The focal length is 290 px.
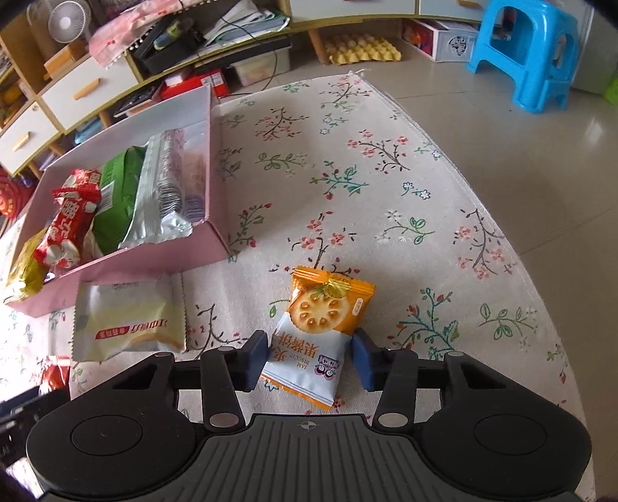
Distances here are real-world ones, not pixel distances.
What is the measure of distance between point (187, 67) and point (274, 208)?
0.921m

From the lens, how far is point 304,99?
0.277m

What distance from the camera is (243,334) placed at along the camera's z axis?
17.2 cm

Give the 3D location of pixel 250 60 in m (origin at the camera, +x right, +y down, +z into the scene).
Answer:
(-0.202, -0.706, 0.789)

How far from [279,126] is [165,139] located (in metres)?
0.112

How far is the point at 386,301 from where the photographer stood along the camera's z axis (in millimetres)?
169

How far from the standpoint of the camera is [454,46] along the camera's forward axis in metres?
0.793

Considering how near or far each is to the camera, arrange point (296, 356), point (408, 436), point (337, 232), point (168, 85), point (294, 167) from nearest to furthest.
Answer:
point (408, 436) → point (296, 356) → point (337, 232) → point (294, 167) → point (168, 85)

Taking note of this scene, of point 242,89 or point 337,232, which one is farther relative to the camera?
point 242,89

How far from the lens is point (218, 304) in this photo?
0.184m

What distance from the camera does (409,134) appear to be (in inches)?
9.05

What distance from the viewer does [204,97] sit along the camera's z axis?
10.05 inches

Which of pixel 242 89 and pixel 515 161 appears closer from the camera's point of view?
pixel 515 161

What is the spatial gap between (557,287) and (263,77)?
1098 millimetres

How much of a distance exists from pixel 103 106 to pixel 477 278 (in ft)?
3.777

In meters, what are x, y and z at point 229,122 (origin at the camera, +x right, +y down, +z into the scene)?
(-0.086, -0.154, 0.273)

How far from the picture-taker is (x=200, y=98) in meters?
0.255

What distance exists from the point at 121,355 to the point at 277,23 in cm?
95.9

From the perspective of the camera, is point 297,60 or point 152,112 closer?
point 152,112

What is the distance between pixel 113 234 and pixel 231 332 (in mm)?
121

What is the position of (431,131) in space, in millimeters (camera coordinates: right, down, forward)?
(336, -376, 684)

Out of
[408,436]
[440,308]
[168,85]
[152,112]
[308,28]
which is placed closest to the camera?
[408,436]

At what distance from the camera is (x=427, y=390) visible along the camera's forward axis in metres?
0.142
